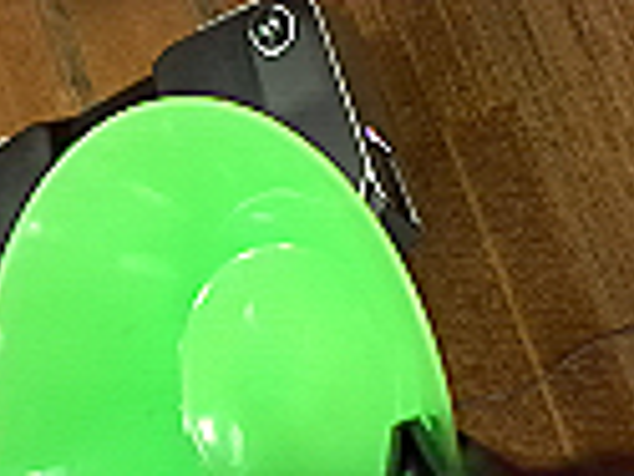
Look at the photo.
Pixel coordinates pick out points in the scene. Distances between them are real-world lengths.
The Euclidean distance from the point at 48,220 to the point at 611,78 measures 28.7 inches.
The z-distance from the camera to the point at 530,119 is 26.3 inches.
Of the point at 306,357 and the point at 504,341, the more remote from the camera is the point at 504,341.
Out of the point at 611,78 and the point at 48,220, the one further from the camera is the point at 611,78.
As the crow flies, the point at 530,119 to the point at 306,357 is 25.1 inches.
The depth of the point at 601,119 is 25.1 inches.
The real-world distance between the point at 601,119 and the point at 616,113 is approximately 0.8 inches.
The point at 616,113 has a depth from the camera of 24.8 inches.
